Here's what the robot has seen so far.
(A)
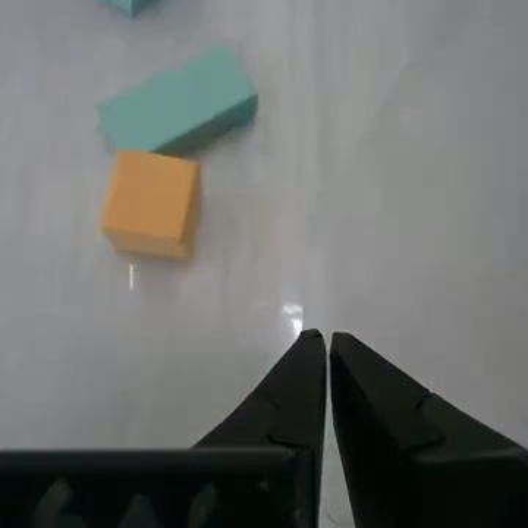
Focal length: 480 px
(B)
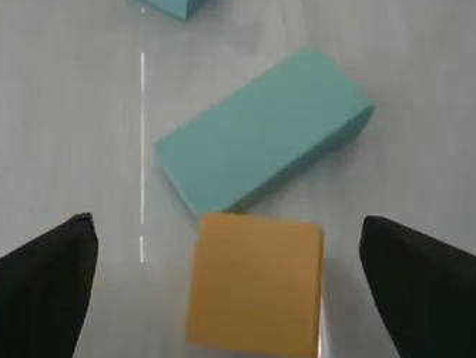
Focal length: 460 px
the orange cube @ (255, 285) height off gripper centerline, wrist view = down: 0.8 cm
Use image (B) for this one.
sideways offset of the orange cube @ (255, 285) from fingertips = right: 0.5 cm
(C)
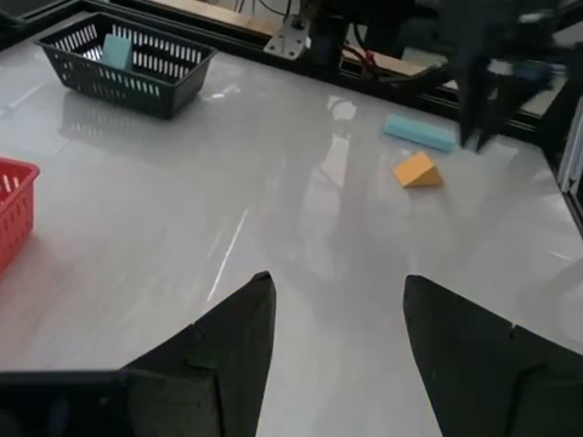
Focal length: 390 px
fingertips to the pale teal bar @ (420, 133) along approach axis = 42.0 cm
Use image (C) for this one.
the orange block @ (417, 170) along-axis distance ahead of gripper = 34.1 cm
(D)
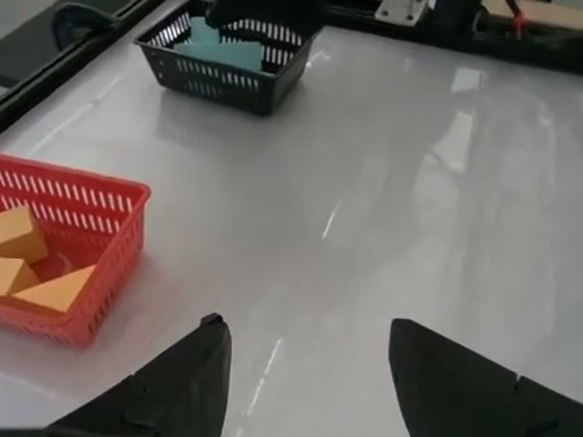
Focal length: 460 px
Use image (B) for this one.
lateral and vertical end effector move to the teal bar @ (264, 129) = right: 1.2 cm / up: 1.6 cm
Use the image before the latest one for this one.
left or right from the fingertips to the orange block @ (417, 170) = right
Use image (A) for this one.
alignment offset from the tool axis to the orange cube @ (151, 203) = left: 5.7 cm / up: 2.0 cm
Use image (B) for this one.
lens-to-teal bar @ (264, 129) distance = 13.5 cm
